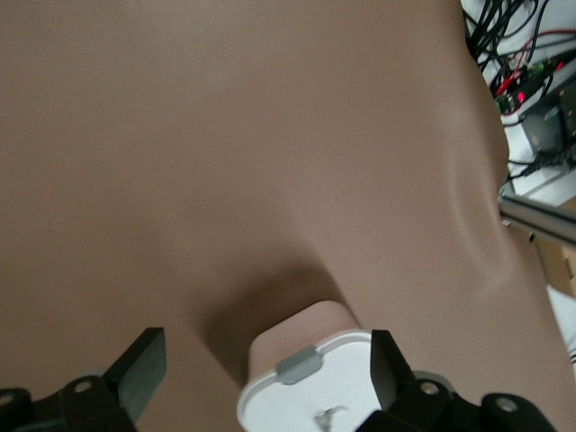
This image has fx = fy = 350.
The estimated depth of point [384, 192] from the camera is 58.5 centimetres.
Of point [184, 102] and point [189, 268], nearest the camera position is point [184, 102].
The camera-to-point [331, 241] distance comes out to 59.7 centimetres.
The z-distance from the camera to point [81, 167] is 50.1 centimetres.
